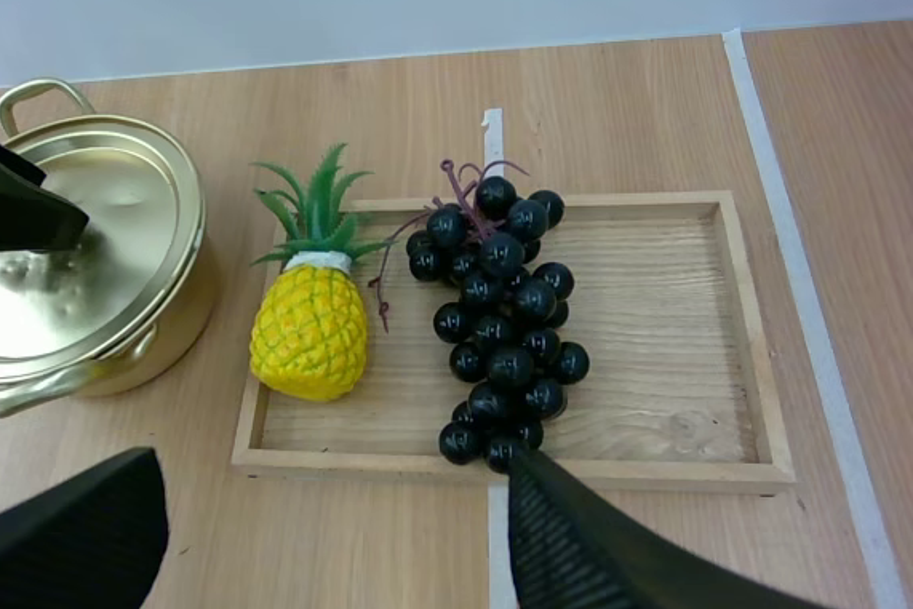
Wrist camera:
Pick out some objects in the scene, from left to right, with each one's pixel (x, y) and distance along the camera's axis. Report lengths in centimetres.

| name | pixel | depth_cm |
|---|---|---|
| yellow toy pineapple | [309, 333] | 28.8 |
| black grape bunch | [504, 322] | 29.2 |
| wooden tray | [678, 392] | 31.0 |

